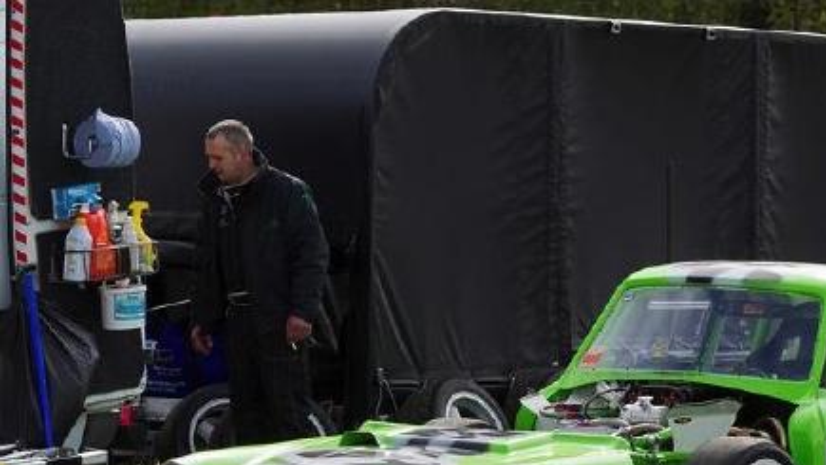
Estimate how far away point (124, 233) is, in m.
12.234
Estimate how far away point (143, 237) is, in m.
12.352
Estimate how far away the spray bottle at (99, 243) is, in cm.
1203.1
